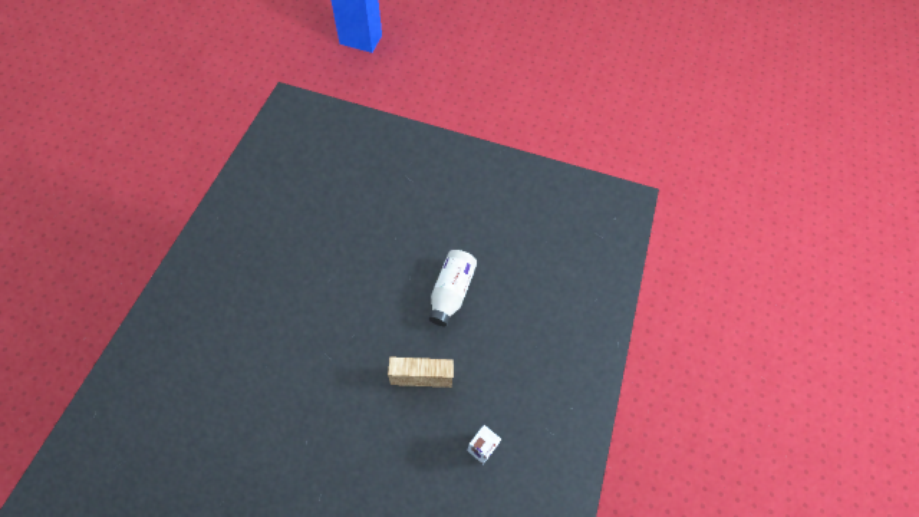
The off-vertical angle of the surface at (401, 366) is 89°.
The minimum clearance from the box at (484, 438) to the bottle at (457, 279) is 16.4 centimeters.
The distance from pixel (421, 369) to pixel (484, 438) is 12.9 centimeters.
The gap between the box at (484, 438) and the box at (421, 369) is 7.8 centimeters.
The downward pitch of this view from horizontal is 63°.
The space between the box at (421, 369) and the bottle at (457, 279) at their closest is 6.4 centimeters.
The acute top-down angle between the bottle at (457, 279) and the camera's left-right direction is 71°.
